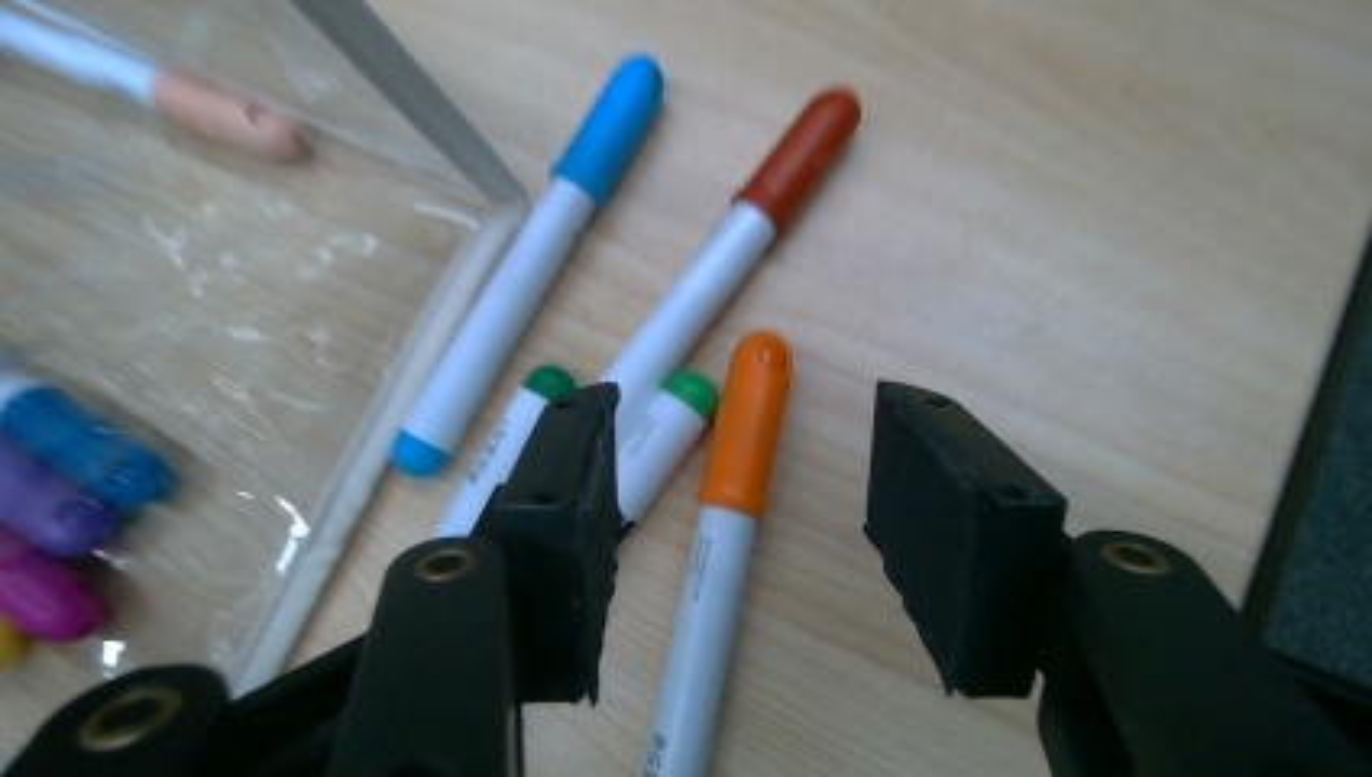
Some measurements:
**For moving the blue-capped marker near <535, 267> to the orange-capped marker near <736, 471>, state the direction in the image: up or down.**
down

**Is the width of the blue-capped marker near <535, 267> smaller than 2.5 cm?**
Yes

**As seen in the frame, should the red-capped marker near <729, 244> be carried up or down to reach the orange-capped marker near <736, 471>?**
down

